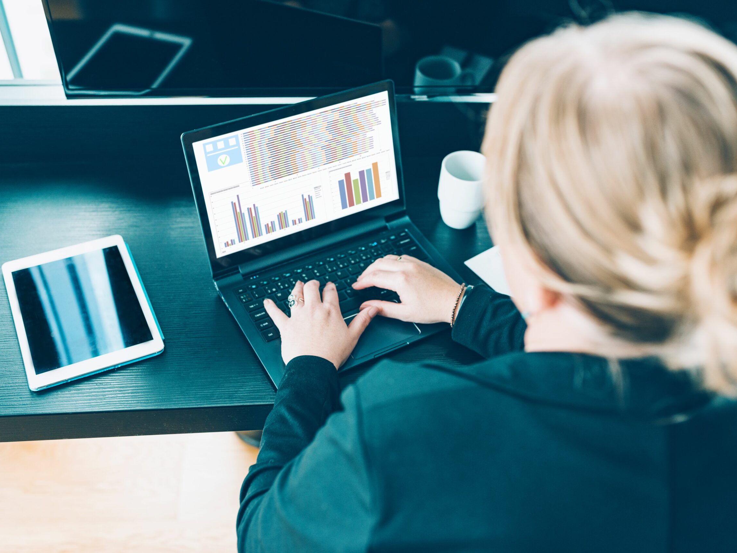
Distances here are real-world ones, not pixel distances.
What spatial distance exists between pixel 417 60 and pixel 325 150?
0.30 m

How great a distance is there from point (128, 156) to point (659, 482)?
105 cm

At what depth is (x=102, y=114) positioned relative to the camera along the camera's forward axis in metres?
1.03

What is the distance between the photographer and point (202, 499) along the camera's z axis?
1321mm

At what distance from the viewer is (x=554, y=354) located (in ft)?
1.64

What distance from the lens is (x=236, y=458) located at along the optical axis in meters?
1.39

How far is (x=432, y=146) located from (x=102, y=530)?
114 cm

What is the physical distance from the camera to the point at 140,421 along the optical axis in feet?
2.61

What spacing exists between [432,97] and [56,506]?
1.25 meters

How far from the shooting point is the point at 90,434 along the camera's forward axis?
80 cm

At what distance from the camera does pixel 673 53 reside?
1.39ft

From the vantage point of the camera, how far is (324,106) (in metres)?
0.88

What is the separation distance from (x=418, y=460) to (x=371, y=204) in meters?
0.61

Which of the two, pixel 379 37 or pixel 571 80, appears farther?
pixel 379 37

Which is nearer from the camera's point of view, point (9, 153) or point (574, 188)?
point (574, 188)

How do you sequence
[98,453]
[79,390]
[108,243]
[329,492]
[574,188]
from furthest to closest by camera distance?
1. [98,453]
2. [108,243]
3. [79,390]
4. [329,492]
5. [574,188]

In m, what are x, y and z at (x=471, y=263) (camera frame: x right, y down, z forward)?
(0.19, -0.02, 1.02)

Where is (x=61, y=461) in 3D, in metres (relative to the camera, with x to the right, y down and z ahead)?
(-0.76, 0.45, 1.35)

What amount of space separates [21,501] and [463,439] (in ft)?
4.16

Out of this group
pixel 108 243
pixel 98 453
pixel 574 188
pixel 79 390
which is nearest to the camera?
pixel 574 188

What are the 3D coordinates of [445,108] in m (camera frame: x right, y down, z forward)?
(0.15, -0.34, 1.13)

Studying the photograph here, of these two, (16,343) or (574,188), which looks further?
(16,343)

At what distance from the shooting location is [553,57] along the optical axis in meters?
0.46
